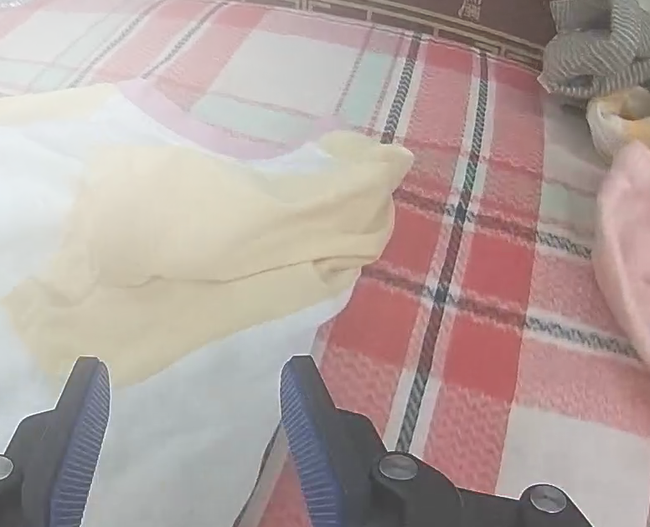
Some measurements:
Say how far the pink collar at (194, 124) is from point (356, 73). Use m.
0.11 metres.
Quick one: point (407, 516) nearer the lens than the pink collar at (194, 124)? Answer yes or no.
Yes.
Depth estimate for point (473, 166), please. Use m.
0.26 metres.
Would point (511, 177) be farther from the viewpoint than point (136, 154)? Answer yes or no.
Yes.
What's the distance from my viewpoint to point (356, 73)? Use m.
0.30 metres.
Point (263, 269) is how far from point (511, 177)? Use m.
0.14 metres.
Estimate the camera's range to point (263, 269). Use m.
0.20 metres.
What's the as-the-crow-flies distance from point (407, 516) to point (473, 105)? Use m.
0.26 metres.
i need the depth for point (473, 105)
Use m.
0.29 metres.
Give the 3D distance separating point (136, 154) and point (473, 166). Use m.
0.17 metres.
